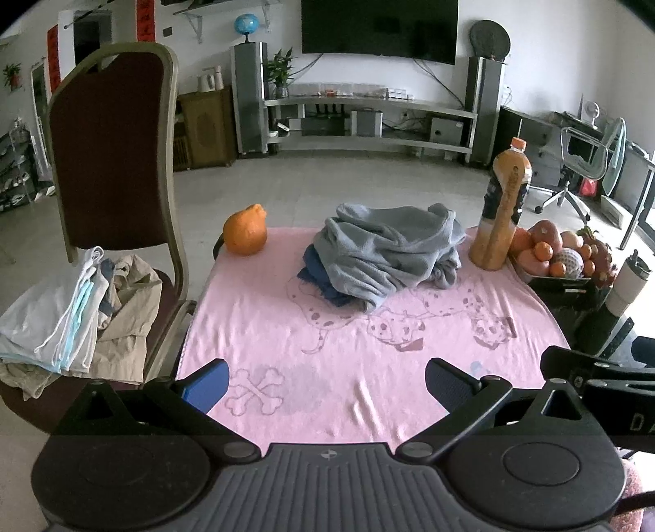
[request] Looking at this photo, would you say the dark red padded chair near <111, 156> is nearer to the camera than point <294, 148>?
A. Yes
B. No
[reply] A
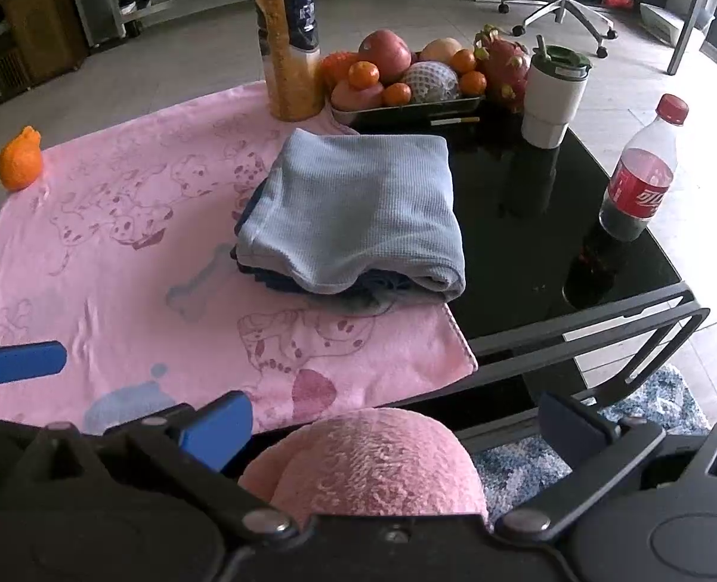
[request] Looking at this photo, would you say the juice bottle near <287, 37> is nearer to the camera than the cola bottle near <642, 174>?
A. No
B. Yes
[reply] A
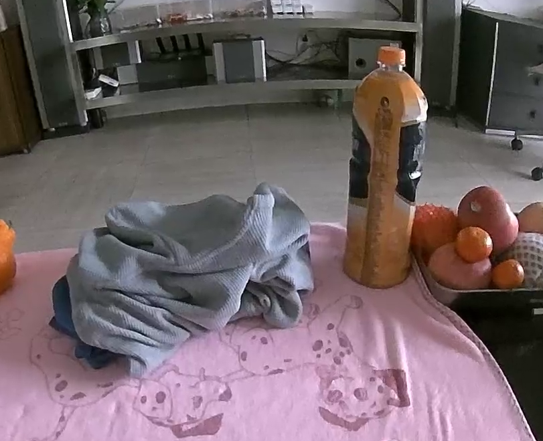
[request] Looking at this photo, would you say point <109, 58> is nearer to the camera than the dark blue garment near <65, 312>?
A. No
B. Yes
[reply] A
